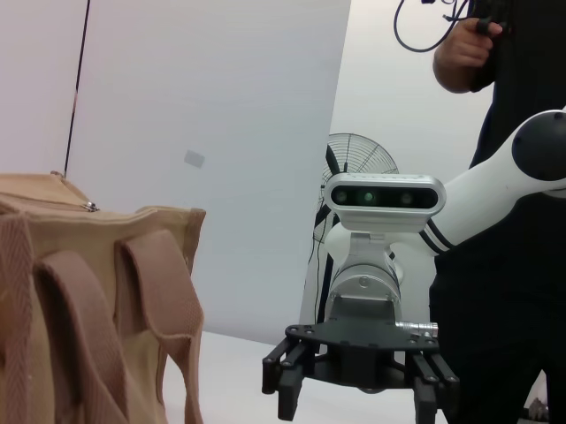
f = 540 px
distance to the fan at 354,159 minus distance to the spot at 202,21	137.1cm.
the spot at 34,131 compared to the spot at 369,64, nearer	The spot at 34,131.
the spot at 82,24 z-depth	84.3cm.
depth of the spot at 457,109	217.5cm.
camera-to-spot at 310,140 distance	83.1cm.
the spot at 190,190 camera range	84.1cm.
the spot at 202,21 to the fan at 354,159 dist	143.8cm.
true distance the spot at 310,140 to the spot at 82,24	39.7cm.
